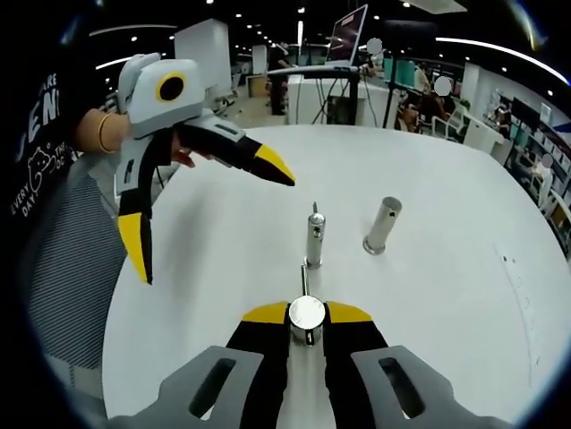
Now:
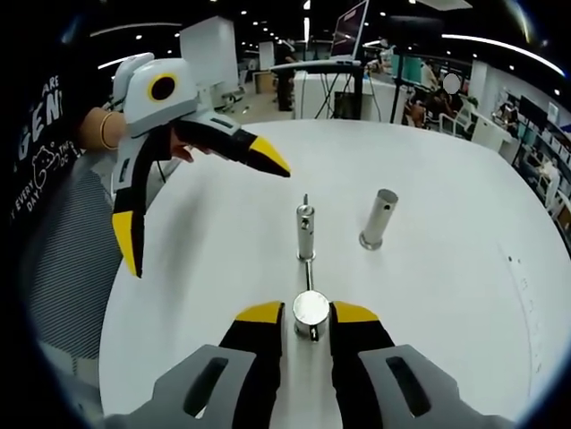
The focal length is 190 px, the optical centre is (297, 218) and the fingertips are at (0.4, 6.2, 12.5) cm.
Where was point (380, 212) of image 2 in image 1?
[384, 218]
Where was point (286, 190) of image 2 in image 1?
[285, 196]
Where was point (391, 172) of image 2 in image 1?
[391, 178]
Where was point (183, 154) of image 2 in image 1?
[184, 159]
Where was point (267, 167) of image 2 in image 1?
[271, 175]
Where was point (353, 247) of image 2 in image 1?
[357, 252]
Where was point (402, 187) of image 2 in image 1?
[403, 192]
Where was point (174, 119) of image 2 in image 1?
[178, 123]
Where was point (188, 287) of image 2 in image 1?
[196, 292]
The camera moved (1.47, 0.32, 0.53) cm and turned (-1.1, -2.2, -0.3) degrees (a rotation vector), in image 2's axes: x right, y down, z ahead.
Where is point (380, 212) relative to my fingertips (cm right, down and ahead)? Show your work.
In image 1: (384, 218)
Lens distortion: too large to triangulate
Depth by eye ≈ 15.4 cm
Right of the camera ≈ 7.2 cm
Down from the camera ≈ -0.6 cm
From the fingertips = (right, down, depth) − fingertips = (7.2, -0.6, 15.4) − (0.4, 6.2, 12.5) = (6.8, -6.8, 2.9) cm
Between the fingers? no
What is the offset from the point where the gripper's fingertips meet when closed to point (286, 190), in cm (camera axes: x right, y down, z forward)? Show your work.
In image 1: (285, 196)
Lens distortion: small
Corrected for the turn = (285, 196) rotated by (1.1, 2.2, 0.3) degrees = (292, 192)
Disparity in x = 292 − 286 = 6 px, too small to triangulate
Depth by eye ≈ 26.0 cm
Right of the camera = (x − centre x) × depth ÷ focal length = (286 − 297) × 26.0 ÷ 190 = -1.5 cm
Down from the camera = (y − centre y) × depth ÷ focal length = (190 − 218) × 26.0 ÷ 190 = -3.8 cm
From the fingertips = (right, down, depth) − fingertips = (-1.5, -3.8, 26.0) − (0.4, 6.2, 12.5) = (-1.9, -10.0, 13.5) cm
Between the fingers? no
